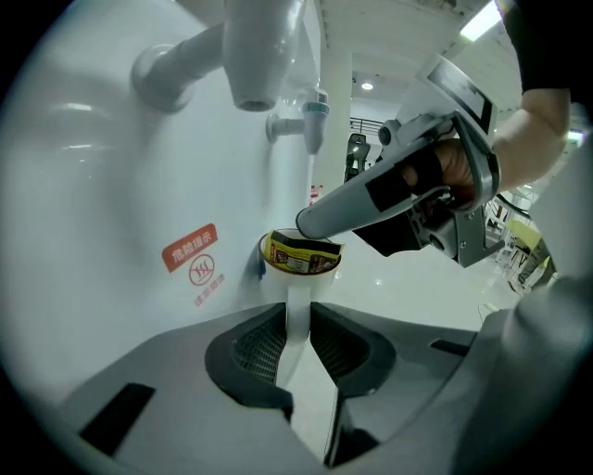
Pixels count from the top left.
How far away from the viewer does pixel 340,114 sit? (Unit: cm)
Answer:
Around 94 centimetres.
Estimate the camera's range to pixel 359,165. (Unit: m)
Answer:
That's 2.58 metres.
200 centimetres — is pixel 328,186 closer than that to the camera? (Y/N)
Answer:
Y
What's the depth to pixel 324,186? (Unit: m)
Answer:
It's 1.23 metres away.
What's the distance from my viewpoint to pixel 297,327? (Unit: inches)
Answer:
The depth is 4 inches.
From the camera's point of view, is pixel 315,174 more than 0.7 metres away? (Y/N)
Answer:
Y
